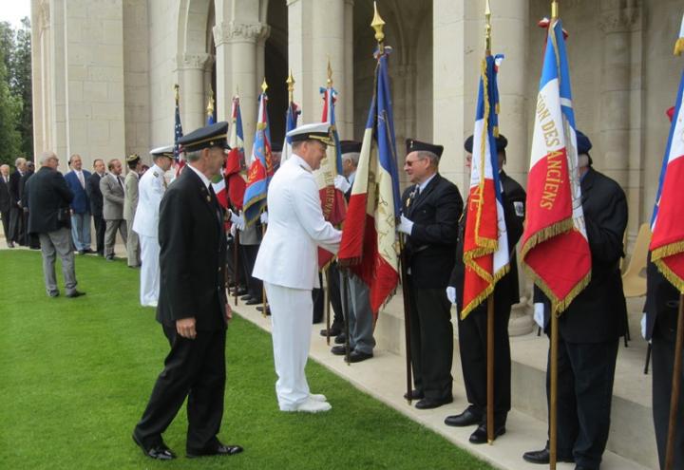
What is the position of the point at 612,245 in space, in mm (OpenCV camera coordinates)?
(1462, 57, 4020)

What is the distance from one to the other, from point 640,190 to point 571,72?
2.11 meters

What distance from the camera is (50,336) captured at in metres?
8.14

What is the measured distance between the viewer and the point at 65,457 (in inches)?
185

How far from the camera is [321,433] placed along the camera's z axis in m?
5.02

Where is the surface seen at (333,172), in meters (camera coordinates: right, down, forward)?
(-0.08, -0.64, 7.55)

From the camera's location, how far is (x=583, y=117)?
429 inches

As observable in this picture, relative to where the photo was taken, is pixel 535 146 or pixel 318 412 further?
pixel 318 412

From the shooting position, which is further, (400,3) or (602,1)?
(400,3)

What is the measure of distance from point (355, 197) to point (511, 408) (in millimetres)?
1918

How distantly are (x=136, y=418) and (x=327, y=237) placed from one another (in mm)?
1910

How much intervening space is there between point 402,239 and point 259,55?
839 cm

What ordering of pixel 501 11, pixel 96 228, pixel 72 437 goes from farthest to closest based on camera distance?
pixel 96 228 > pixel 501 11 > pixel 72 437

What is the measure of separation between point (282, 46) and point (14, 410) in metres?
17.4

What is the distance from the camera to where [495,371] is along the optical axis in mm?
4879

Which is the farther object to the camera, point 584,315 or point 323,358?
point 323,358

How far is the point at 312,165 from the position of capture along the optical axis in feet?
18.0

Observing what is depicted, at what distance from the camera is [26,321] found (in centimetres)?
902

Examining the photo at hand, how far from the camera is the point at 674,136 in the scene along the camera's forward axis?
3580 mm

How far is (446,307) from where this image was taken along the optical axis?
554 centimetres

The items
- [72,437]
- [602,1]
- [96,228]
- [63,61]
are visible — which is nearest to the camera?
[72,437]

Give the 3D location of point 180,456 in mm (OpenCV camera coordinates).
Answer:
(-1015, 1395, 4684)

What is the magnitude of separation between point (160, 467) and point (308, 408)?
4.23ft
